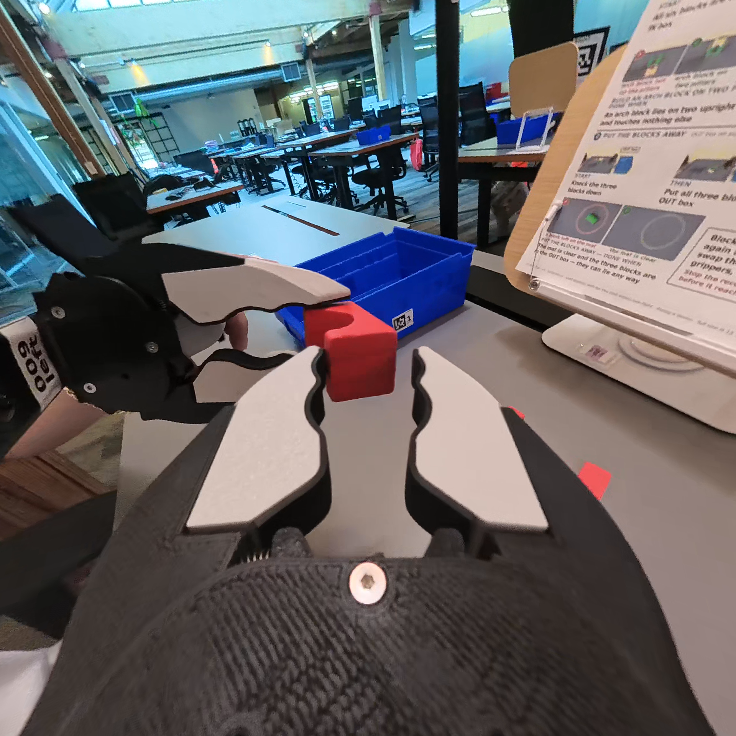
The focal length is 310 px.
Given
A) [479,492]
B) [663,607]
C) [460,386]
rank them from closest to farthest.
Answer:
1. [479,492]
2. [460,386]
3. [663,607]

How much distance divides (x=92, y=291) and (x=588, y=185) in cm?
42.7

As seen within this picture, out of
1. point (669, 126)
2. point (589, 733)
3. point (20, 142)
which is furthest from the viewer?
point (20, 142)

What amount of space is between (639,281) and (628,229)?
0.05 m

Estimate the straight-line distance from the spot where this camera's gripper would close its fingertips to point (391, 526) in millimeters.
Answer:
205

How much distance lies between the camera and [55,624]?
0.40m

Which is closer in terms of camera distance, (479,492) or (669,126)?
(479,492)

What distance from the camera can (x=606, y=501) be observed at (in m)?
0.27

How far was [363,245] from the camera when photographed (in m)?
0.60

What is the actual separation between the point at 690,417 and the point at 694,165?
23.1 centimetres

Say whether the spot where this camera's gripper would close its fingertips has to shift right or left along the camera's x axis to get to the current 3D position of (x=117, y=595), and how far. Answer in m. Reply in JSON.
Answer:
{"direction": "left", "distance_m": 0.042}

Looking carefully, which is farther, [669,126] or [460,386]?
[669,126]

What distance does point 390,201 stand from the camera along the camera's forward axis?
10.725 ft

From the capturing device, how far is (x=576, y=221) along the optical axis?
0.33 m

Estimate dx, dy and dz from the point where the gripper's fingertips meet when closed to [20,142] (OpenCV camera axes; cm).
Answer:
(-485.9, -314.9, 416.8)

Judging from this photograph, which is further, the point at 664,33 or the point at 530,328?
the point at 530,328

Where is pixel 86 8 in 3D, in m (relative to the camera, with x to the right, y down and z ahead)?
(-4.167, -5.312, 4.564)

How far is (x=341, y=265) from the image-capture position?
59.4 cm

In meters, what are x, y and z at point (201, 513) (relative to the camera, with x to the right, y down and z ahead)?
(-0.034, 0.030, 0.064)

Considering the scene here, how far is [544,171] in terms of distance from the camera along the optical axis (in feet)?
1.18

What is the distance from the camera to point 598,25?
480.9cm

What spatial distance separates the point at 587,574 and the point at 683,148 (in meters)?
0.38

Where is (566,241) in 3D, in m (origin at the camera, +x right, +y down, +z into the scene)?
(0.217, -0.138, 0.337)

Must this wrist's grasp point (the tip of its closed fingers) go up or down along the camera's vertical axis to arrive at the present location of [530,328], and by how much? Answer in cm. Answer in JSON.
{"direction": "up", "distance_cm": 5.4}

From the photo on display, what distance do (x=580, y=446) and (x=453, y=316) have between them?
282mm

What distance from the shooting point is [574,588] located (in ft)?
0.17

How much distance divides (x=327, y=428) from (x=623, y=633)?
34.9cm
